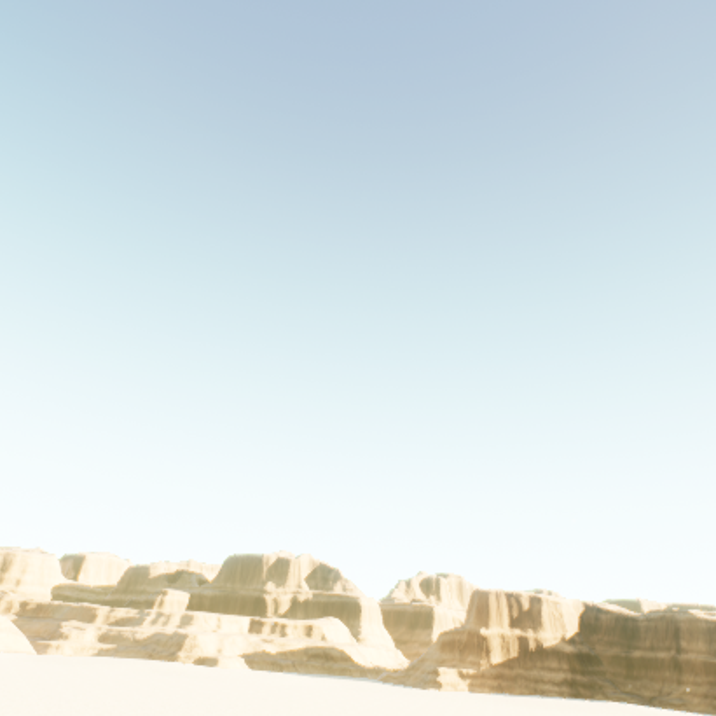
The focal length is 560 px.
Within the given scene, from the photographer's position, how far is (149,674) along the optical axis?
217ft

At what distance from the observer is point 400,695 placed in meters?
66.0

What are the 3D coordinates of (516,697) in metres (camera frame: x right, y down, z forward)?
(20.90, 45.45, 71.47)

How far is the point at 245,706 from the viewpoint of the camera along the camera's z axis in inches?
1713

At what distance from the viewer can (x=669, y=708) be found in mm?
73270

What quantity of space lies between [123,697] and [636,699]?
70.6 m

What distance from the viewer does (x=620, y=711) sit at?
6491cm

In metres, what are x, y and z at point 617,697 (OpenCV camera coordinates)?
(36.87, 48.87, 76.86)

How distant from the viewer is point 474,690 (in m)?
77.3

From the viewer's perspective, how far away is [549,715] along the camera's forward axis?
190 feet

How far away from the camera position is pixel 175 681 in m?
59.9

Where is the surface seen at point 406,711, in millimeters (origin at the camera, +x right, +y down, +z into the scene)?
(4413, 32851, 49575)

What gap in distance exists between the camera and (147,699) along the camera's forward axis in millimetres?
42716
